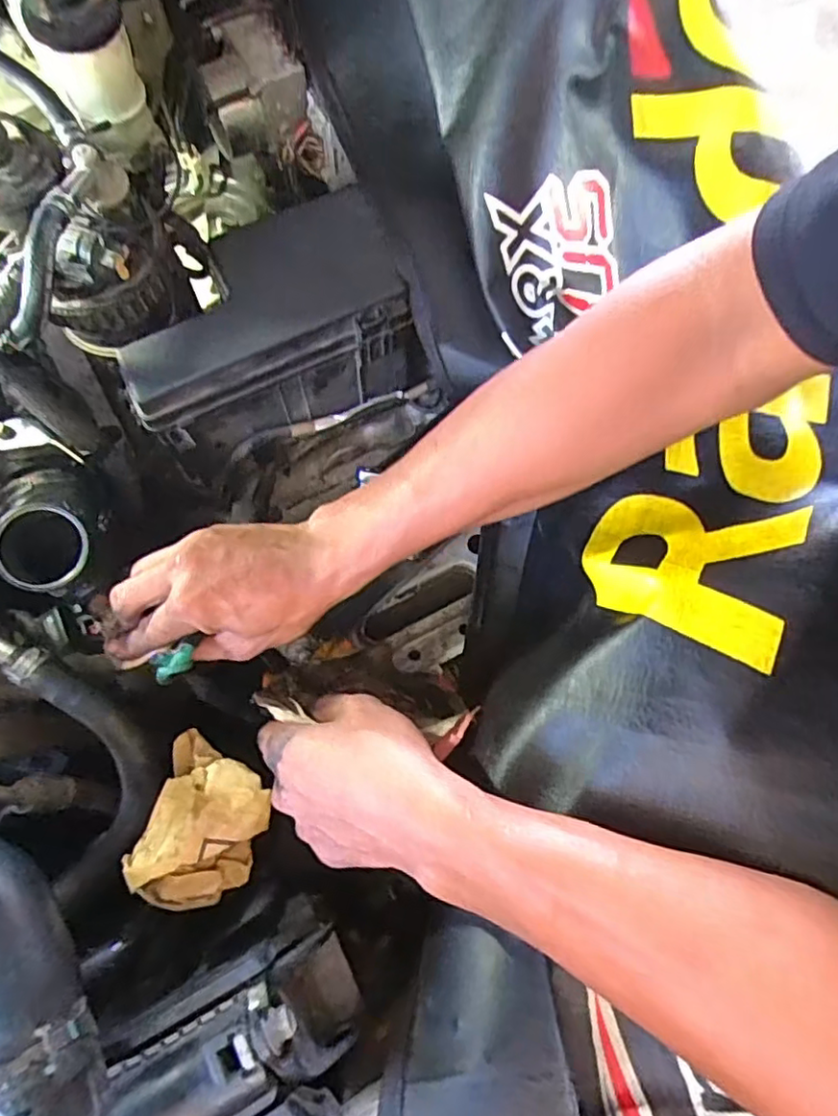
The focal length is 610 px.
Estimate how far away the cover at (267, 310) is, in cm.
46.7
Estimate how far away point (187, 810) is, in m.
0.356
